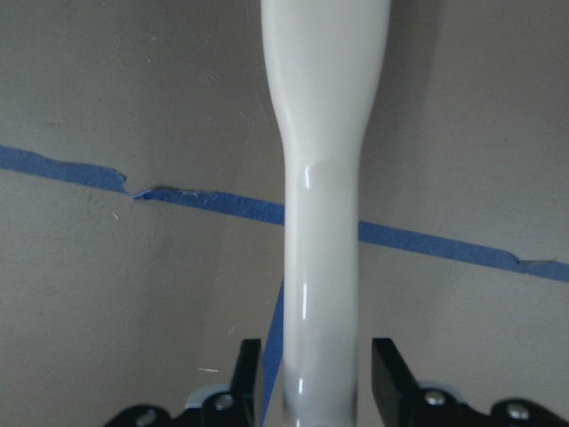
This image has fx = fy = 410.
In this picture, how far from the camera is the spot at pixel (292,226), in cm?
12.6 cm.
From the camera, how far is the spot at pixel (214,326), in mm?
206 mm.
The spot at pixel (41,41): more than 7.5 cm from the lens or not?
Yes.
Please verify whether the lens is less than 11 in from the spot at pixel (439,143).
Yes.
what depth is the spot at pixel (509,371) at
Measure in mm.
226 mm.
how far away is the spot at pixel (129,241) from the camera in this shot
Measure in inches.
7.5 in.
